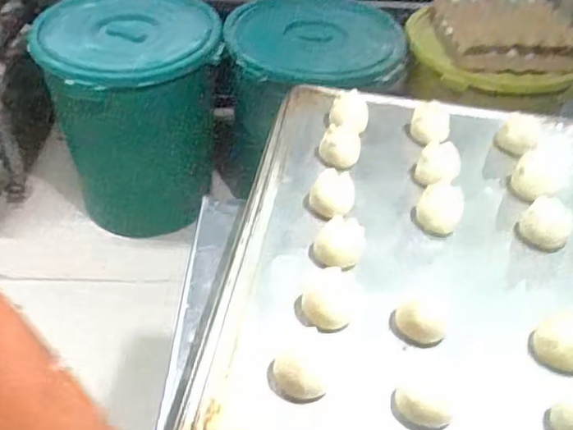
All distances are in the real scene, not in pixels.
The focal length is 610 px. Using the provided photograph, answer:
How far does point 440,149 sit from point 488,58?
0.84 m

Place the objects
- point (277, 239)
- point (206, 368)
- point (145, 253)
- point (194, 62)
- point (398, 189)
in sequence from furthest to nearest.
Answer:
point (145, 253) > point (194, 62) > point (398, 189) > point (277, 239) > point (206, 368)

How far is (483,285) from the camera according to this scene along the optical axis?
0.50 metres

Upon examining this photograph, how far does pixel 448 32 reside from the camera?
140.4 cm

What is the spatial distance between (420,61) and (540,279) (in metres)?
1.03

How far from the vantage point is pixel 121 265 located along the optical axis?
5.065 feet

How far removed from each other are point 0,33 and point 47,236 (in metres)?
0.55

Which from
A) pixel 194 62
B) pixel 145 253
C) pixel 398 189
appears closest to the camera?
pixel 398 189

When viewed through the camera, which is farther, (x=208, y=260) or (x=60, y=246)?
(x=60, y=246)

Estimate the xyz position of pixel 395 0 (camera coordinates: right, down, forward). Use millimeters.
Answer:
(288, -569, 1621)

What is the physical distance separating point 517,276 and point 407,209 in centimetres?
11.6

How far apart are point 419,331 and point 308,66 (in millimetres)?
1059

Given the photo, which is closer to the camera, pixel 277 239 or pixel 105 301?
pixel 277 239

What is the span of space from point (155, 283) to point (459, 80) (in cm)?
85.3

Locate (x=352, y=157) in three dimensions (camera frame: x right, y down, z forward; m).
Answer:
(0.065, -0.057, 0.600)

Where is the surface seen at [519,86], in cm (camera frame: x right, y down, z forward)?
(51.6, -28.5, 135.5)

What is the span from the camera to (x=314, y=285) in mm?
487

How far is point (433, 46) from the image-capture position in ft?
4.62

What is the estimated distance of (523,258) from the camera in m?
0.52

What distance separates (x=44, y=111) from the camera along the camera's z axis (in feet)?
5.59

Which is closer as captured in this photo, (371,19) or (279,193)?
(279,193)

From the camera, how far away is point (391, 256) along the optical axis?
524mm

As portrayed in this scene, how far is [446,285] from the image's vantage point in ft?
1.65
